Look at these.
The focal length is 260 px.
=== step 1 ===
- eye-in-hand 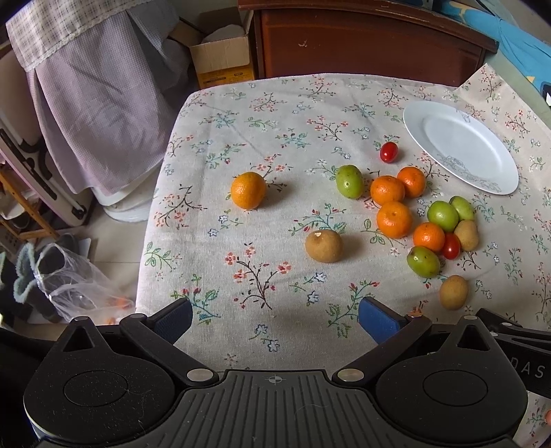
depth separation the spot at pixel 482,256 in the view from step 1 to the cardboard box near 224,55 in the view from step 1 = 0.236 m
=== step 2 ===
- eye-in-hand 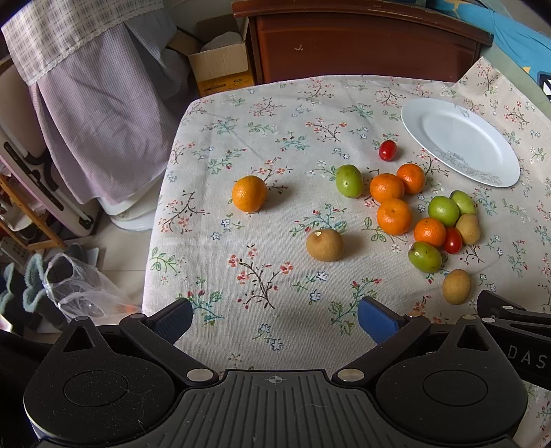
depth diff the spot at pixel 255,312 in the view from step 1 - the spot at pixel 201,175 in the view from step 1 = -0.081 m
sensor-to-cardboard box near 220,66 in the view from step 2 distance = 0.457 m
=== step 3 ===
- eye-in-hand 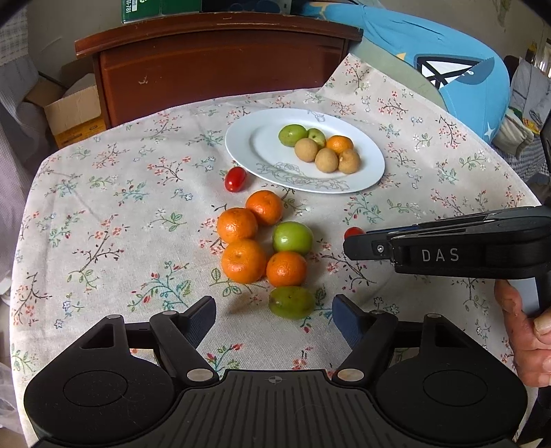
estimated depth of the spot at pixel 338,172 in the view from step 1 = 0.241 m
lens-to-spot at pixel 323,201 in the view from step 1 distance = 0.246 m
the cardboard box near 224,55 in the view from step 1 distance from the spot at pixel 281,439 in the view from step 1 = 0.593 m
